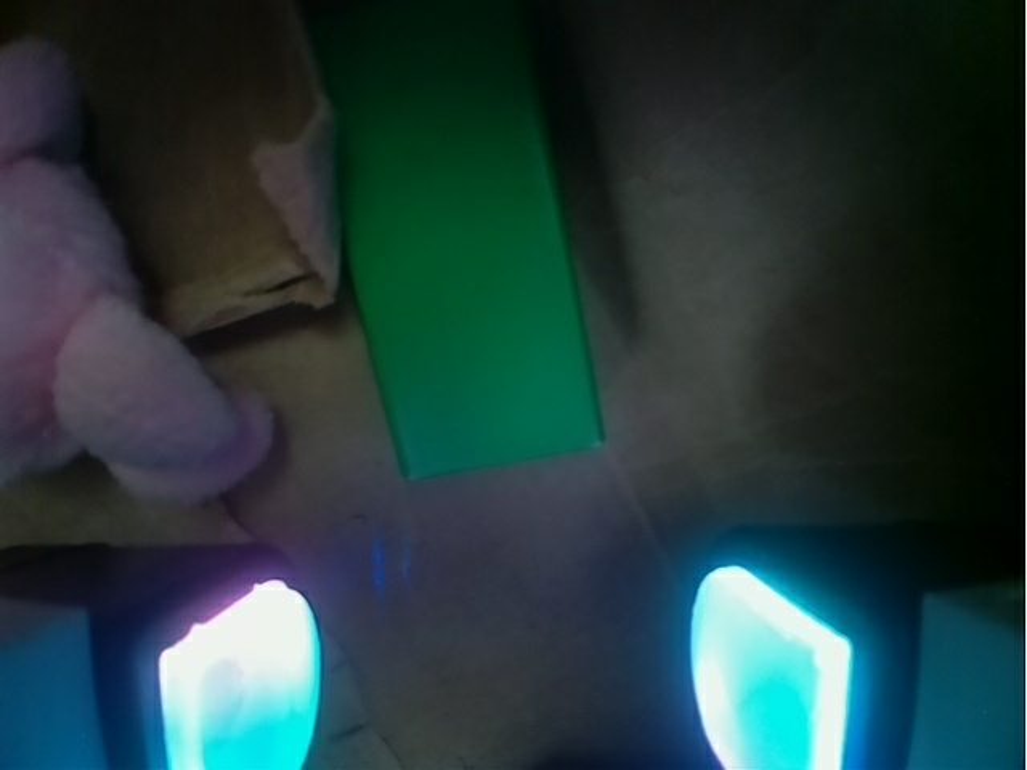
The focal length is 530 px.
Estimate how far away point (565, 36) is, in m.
0.080
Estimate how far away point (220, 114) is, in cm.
7.5
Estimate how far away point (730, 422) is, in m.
0.093
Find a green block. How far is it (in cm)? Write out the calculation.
Position in the image: (461, 239)
Edge pixels: (345, 244), (556, 204)
Span in pixels = √((556 - 345)² + (244 - 204)²) = 215 px
Real span ≈ 3.0 cm
Distance = focal length × real span / span in pixels = 530 × 3.0 / 215 = 7.4 cm
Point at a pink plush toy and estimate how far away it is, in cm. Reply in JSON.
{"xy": [81, 345], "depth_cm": 5.4}
